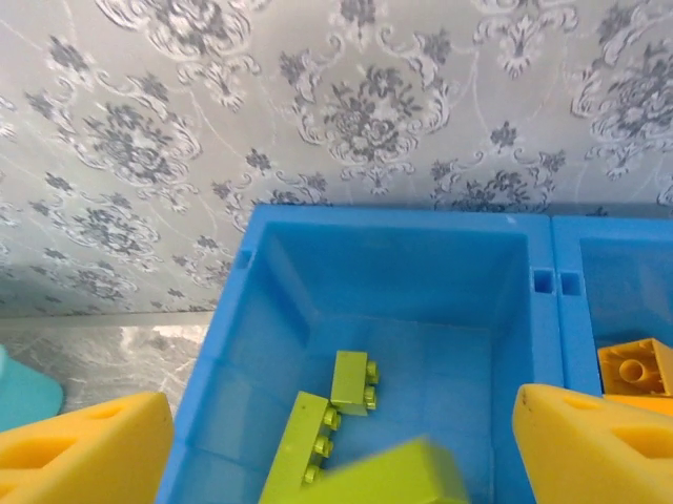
Prompt: I want to know the distance between the gripper fingertips and the blue tray at x=384, y=218.
Response: The fingertips are 12.9 centimeters from the blue tray at x=384, y=218.

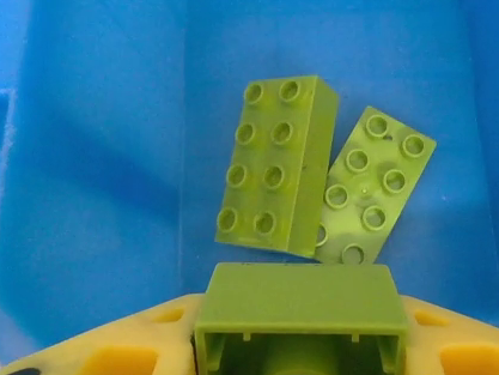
Prompt: I want to know the distance between the gripper fingertips and the bright blue plastic tray at x=84, y=124.
Response: The fingertips are 6.9 centimeters from the bright blue plastic tray at x=84, y=124.

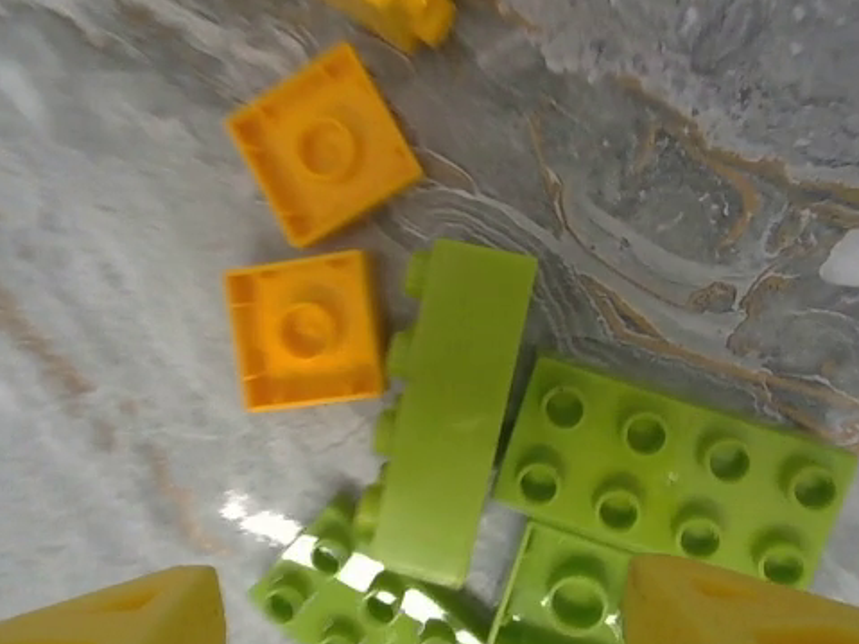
Prompt: I want to know the distance between the gripper fingertips and the lime green plastic brick at x=452, y=408.
Response: The fingertips are 4.2 centimeters from the lime green plastic brick at x=452, y=408.

